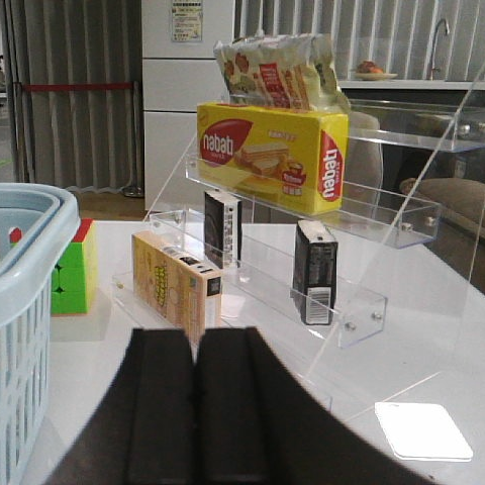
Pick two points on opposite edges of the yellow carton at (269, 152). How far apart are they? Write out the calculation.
Actual size ≈ 9.4 cm
Edges: (265, 199), (274, 107)
Apparent size = √((274 − 265)² + (199 − 107)²) = 92 px
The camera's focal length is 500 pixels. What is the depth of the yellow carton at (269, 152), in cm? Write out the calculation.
Depth = focal length × actual size / apparent size = 500 × 9.4 / 92 = 51.1 cm
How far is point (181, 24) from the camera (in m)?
3.126
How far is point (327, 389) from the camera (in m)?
0.460
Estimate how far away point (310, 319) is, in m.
0.413
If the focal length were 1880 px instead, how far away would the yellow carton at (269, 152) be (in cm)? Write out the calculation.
Depth = focal length × actual size / apparent size = 1880 × 9.4 / 92 = 192.1 cm
